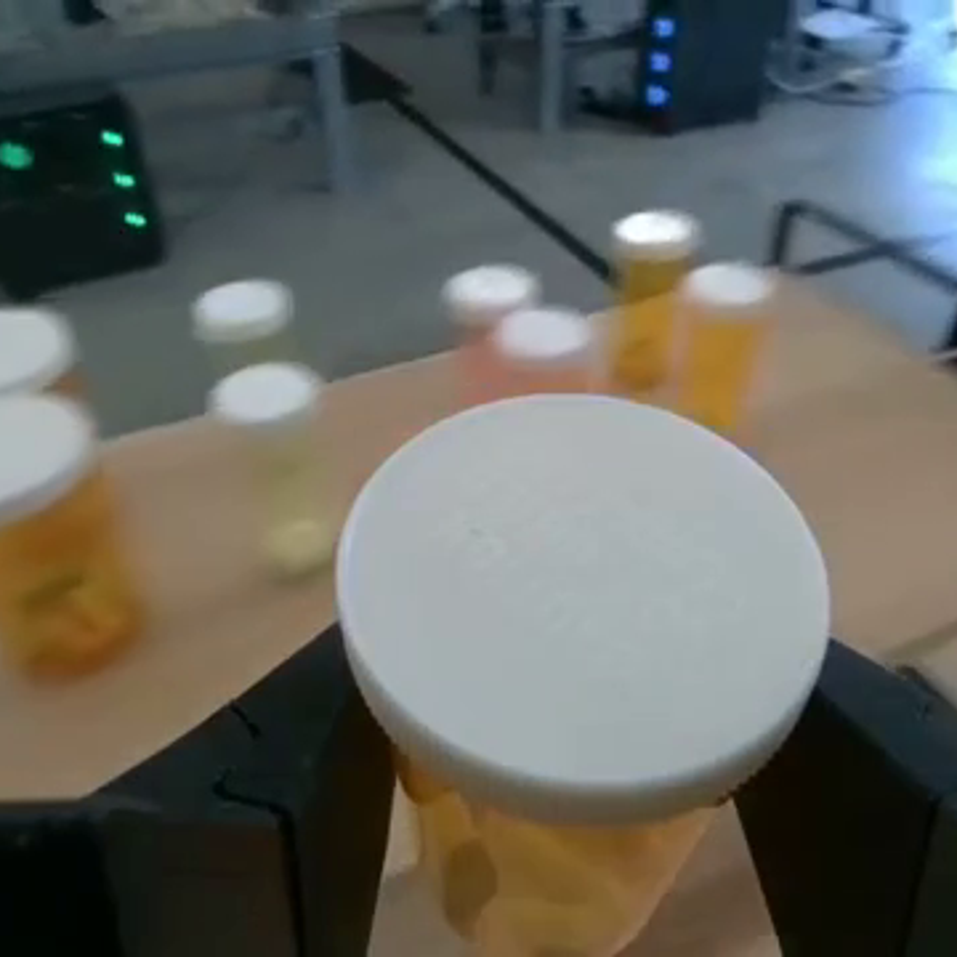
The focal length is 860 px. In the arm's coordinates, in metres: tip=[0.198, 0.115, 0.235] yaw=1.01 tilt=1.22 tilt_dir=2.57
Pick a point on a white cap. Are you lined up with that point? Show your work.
White cap: at (580, 639)
Where the gripper would land, going straight down: (548, 637)
Gap right in the image: about -0.002 m
Gap up in the image: about -0.024 m
Image right, in the arm's axes = (cos(yaw), sin(yaw)) = (cos(1.01), sin(1.01)) = (0.532, 0.847)
Image up, in the arm's axes = (-sin(yaw), cos(yaw)) = (-0.847, 0.532)
Move = gap right * image right + gap up * image up = -0.002 * (0.532, 0.847) + (-0.024) * (-0.847, 0.532) = (0.019, -0.014) m
New position = tip + move = (0.198, 0.115) + (0.019, -0.014) = (0.217, 0.101) m
Length of the move = sqrt(0.019^2 + (-0.014)^2) = 0.024 m
Lined up (within 0.02 m)? 0.024 >= 0.02, so no
